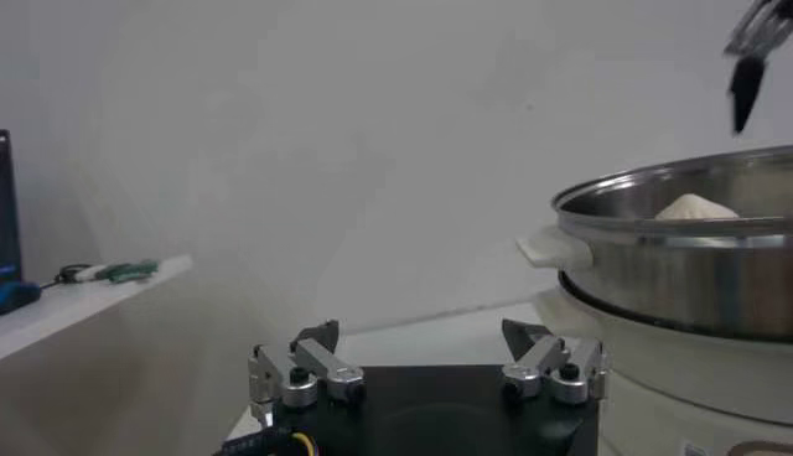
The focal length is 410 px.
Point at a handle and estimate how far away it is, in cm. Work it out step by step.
Position in the image: (552, 249)
Endpoints: (519, 247), (589, 247)
Apparent size = 589 - 519 = 70 px
Physical size ≈ 5.9 cm
Depth = focal length · physical size / apparent size = 410 · 5.9 / 70 = 34.6 cm
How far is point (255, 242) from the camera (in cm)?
72.0
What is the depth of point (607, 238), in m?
0.283
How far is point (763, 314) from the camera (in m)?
0.222
